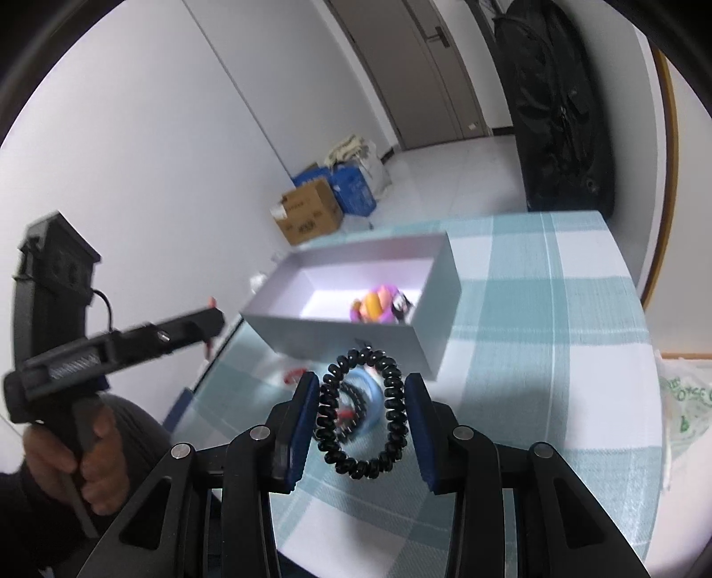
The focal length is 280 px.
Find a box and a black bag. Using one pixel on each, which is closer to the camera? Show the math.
Box: at (307, 213), depth ≈ 114.4 cm
Black bag: at (560, 123), depth ≈ 24.7 cm
Depths: 24.7 < 114.4
Closer: black bag
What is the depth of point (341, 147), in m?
1.34
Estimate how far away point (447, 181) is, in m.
1.44
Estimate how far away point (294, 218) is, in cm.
116.5
